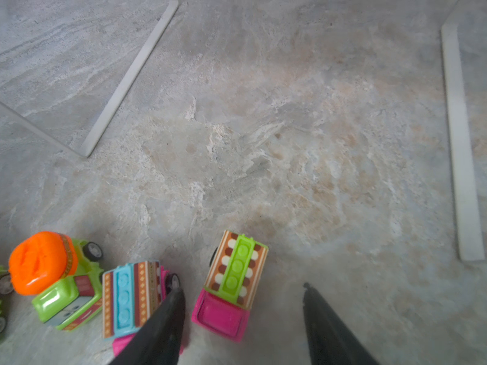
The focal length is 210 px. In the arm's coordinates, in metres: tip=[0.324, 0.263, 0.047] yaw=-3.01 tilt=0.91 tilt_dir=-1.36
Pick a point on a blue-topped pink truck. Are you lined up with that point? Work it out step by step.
Blue-topped pink truck: pixel (131, 293)
Going straight down, the gripper lands at: (241, 298)
Offset right in the picture ~ -0.053 m
Offset up in the picture ~ 0.002 m
Picture right, in the arm's axes = (cos(yaw), sin(yaw)) = (cos(-3.01), sin(-3.01)) = (-0.991, -0.131)
Picture up, in the arm's axes = (-sin(yaw), cos(yaw)) = (0.131, -0.991)
Move = offset right * picture right + offset up * picture up = -0.053 * (-0.991, -0.131) + 0.002 * (0.131, -0.991) = (0.053, 0.005) m
Goal = tip + move = (0.324, 0.263) + (0.053, 0.005) = (0.377, 0.268) m
Length of the move = sqrt(0.053**2 + 0.005**2) = 0.053 m
Lined up (within 0.02 m)? 0.053 >= 0.02, so no
